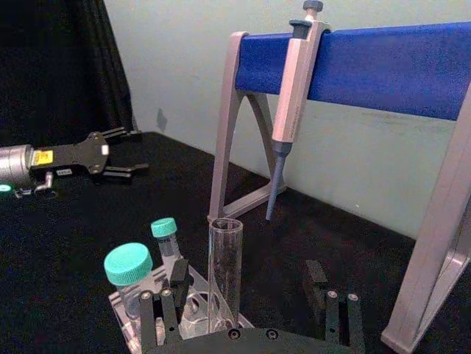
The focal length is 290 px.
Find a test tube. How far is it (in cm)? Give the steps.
Position in the image: (224, 262)
Edges: (208, 275), (239, 275)
Size in the image = 239 - 208 = 31 px
Physical size: about 1.7 cm
Depth = focal length * physical size / size in the image = 290 * 1.7 / 31 = 15.9 cm
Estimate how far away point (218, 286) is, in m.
0.16
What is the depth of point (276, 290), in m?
0.34
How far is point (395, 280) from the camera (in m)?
0.34
